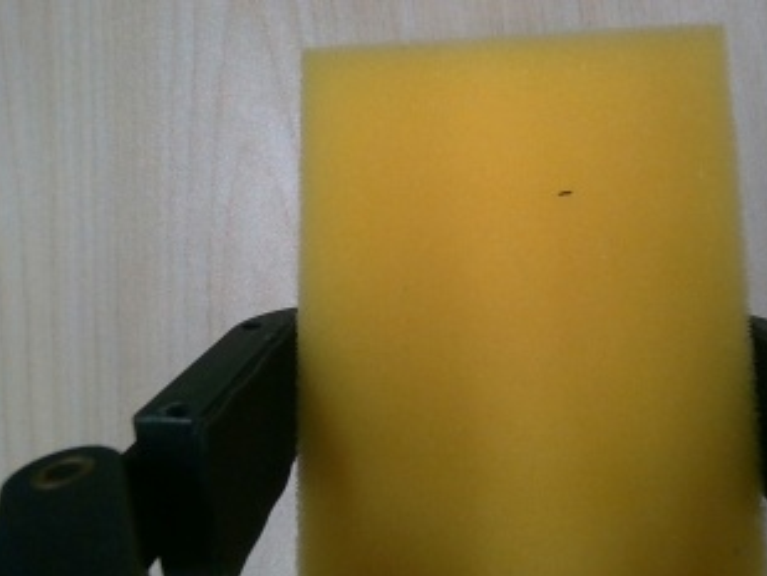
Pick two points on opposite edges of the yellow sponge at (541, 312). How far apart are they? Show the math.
Real span ≈ 6.5 cm
Endpoints: (301, 315), (743, 311)
Apparent span = √((743 - 301)² + (315 - 311)²) = 442 px
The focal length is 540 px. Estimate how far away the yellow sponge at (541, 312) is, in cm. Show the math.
Depth = focal length × real span / apparent span = 540 × 6.5 / 442 = 7.9 cm
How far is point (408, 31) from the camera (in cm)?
12.6
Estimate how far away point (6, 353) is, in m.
0.125
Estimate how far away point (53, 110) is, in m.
0.131
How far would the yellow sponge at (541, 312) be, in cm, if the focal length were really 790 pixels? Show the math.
Depth = focal length × real span / apparent span = 790 × 6.5 / 442 = 11.6 cm
